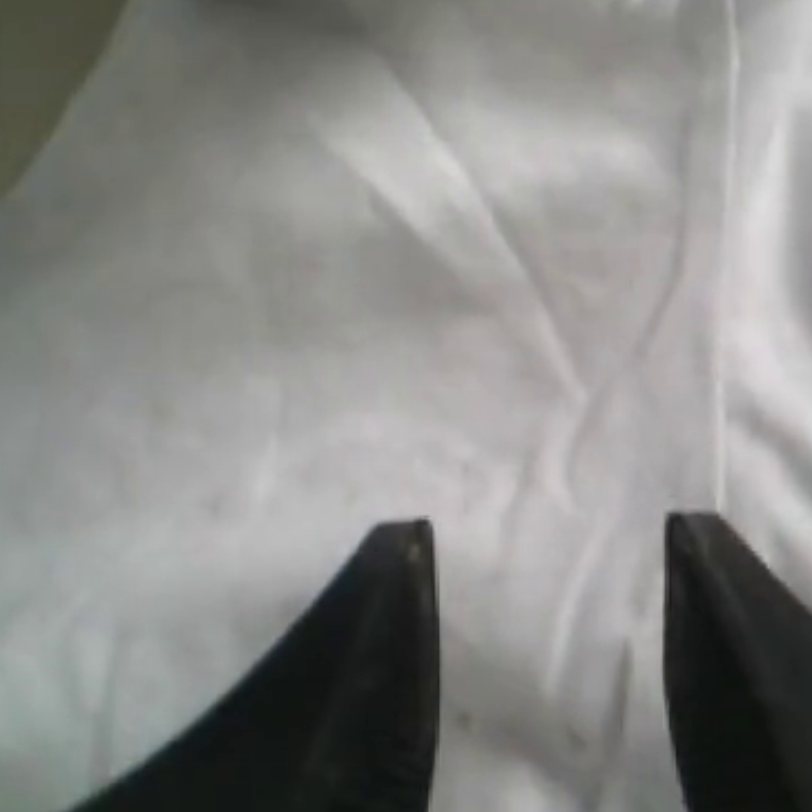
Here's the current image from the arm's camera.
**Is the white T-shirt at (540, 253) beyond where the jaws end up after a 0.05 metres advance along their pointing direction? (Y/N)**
Y.

